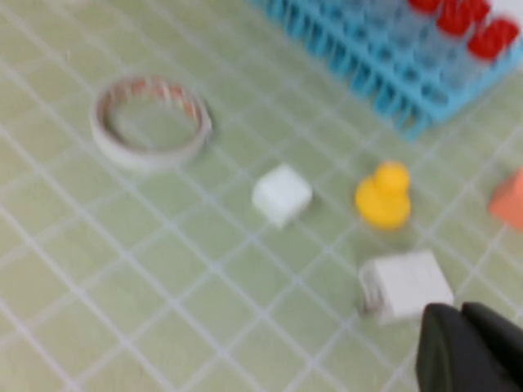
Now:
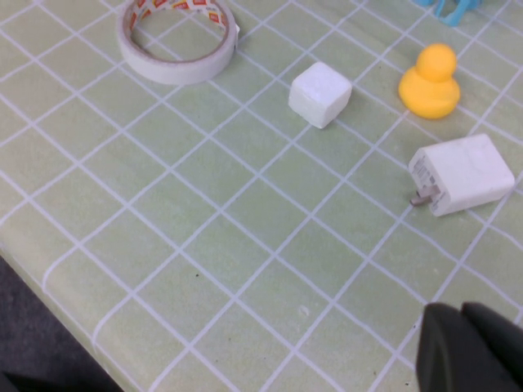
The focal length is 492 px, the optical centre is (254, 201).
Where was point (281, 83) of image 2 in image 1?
[246, 178]
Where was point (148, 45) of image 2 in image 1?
[121, 128]
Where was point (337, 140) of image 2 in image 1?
[294, 239]
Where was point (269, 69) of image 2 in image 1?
[235, 162]
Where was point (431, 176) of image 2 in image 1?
[378, 288]
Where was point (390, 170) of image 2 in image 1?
[341, 275]
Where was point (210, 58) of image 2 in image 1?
[180, 149]
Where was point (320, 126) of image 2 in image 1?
[280, 225]
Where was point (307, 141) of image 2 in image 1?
[266, 238]
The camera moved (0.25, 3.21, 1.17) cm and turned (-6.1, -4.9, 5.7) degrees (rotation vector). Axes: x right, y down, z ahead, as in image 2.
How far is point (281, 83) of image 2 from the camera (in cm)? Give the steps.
Same point in image 1: (246, 178)
Lens distortion: small
With the camera's turn undone = (246, 178) rotated by (6.1, 4.9, -5.7) degrees = (283, 124)
Shift in y = 124 - 83 = 41 px
Pixels from centre = 124 - 201 = -77 px
Depth = (focal length * move down - pixels from centre * move ahead) / shift = (492 * 3.21 - (-77) * 1.17) / 41 = (1579.32 - (-90.09)) / 41 = 1669.41 / 41 = 40.7 cm
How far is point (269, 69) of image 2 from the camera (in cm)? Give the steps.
Same point in image 1: (235, 162)
Lens distortion: small
With the camera's turn undone = (235, 162) rotated by (6.1, 4.9, -5.7) degrees = (271, 109)
Shift in y = 109 - 69 = 40 px
Pixels from centre = 109 - 201 = -92 px
Depth = (focal length * move down - pixels from centre * move ahead) / shift = (492 * 3.21 - (-92) * 1.17) / 40 = (1579.32 - (-107.64)) / 40 = 1686.96 / 40 = 42.2 cm
